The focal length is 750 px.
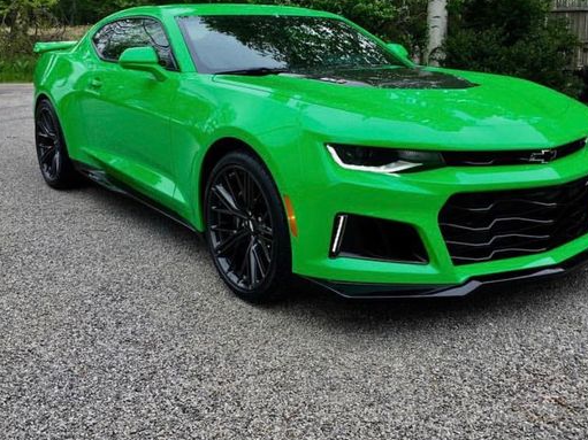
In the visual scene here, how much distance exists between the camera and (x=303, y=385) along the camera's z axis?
2.90 meters

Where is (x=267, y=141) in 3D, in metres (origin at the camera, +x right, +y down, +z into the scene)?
(-0.12, -0.36, 3.41)

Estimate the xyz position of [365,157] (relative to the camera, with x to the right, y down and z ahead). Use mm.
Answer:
(304, -265, 3179)

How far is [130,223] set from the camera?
531 cm

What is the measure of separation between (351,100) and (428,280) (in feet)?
2.95

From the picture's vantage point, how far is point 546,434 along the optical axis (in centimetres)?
251

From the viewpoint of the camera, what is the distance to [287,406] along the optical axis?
9.01ft

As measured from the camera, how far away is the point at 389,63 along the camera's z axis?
4.80 m

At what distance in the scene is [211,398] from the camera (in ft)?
9.22

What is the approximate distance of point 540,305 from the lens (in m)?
3.62

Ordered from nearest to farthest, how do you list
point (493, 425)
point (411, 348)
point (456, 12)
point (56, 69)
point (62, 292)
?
point (493, 425)
point (411, 348)
point (62, 292)
point (56, 69)
point (456, 12)

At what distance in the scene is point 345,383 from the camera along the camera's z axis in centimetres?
291

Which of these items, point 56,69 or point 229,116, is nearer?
point 229,116

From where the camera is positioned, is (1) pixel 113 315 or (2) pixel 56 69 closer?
(1) pixel 113 315

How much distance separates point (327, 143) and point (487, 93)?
3.59 feet

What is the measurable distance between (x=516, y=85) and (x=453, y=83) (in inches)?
14.4

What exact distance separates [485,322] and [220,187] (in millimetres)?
1450

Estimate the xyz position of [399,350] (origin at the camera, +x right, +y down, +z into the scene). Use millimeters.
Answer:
(448, 554, 3172)

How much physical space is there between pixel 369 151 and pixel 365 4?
33.6ft

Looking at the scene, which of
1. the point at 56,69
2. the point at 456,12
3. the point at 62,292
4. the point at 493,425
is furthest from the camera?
the point at 456,12

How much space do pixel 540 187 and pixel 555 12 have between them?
13.6 m

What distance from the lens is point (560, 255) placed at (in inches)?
136
